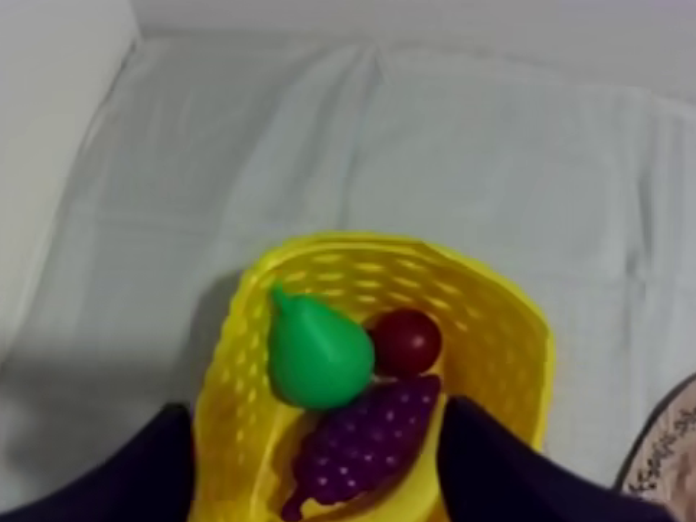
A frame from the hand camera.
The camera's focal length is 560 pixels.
Can you measure the small red fruit at x=408, y=341 to the yellow basket at x=515, y=322? Round it. Approximately 8 cm.
Can you measure the green pear at x=319, y=354 to the spot at x=193, y=286? Round it. Approximately 14 cm.
Can you measure the spot at x=337, y=475 to the spot at x=402, y=193? Round it. Approximately 23 cm.
Can you measure the spot at x=358, y=157 to the spot at x=692, y=133? Round it. Approximately 34 cm.
Can you measure the spot at x=301, y=26 to the spot at x=176, y=228? Round it. Approximately 23 cm.
Judge whether the green pear at x=319, y=354 lies more than 20 cm away from the camera. Yep.
Work out how far the small red fruit at x=408, y=341 is from the camera's viewpoint. Round it. Approximately 37 cm.
is the camera less than 18 cm away from the spot at x=193, y=286 Nope.
